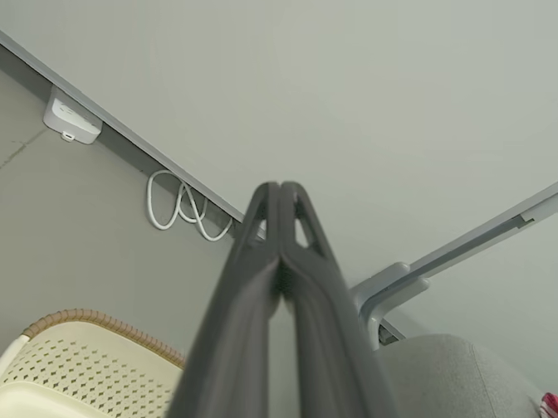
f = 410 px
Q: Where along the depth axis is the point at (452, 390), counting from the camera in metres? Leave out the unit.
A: 0.604
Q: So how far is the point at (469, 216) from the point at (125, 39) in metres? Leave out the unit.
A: 0.712
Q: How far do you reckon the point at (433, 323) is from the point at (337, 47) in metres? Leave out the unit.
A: 0.759
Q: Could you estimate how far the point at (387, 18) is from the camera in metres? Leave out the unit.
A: 0.576
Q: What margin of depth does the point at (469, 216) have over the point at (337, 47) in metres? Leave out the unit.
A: 0.202
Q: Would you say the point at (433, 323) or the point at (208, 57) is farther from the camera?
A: point at (433, 323)
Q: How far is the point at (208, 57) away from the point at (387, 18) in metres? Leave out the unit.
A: 0.283
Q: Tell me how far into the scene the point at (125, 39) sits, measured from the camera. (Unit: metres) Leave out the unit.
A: 0.621
